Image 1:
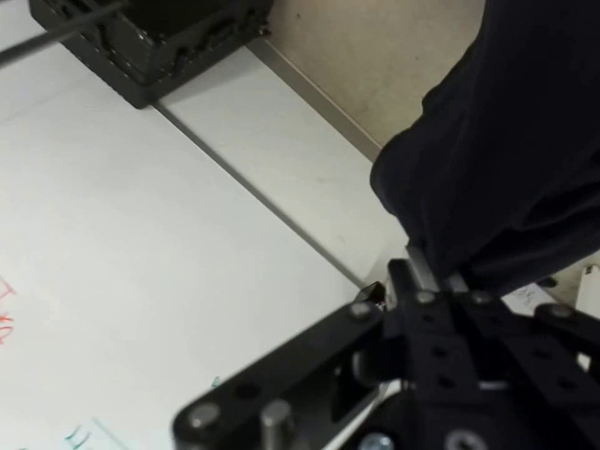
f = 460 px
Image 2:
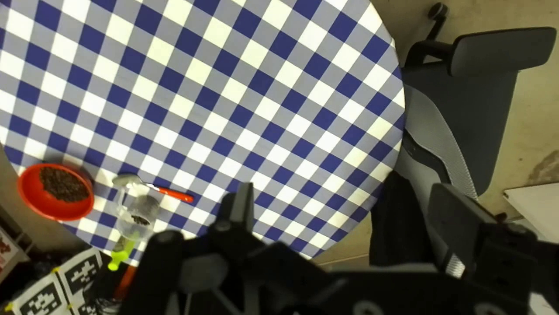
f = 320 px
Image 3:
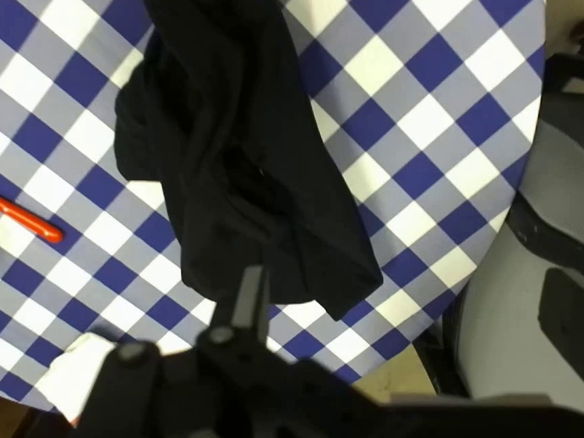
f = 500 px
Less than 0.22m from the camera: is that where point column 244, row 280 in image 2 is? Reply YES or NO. YES.
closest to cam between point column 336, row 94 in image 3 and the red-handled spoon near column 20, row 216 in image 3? Point column 336, row 94 in image 3.
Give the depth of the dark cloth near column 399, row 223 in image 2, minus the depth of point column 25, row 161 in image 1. -0.59m.
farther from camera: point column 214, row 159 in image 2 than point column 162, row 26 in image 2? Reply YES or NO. YES.
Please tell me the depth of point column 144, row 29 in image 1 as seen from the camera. 1.18m.
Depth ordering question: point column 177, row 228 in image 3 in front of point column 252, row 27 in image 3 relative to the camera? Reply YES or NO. NO.
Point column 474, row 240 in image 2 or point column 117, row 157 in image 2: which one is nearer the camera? Point column 474, row 240 in image 2.
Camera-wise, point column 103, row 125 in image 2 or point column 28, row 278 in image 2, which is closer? Point column 103, row 125 in image 2.
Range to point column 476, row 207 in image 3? 0.56m.
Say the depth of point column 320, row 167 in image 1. 1.56m.
